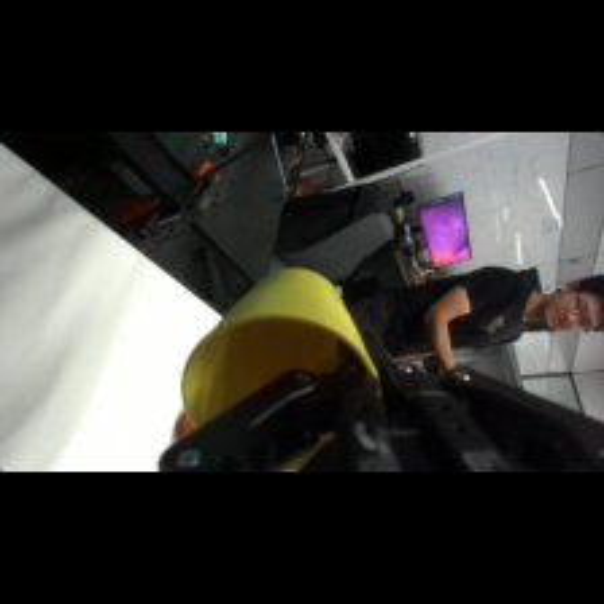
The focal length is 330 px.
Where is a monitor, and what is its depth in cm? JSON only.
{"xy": [443, 222], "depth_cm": 247.8}
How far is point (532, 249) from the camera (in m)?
2.63
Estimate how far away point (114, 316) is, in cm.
33.2
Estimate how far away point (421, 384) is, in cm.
10.6
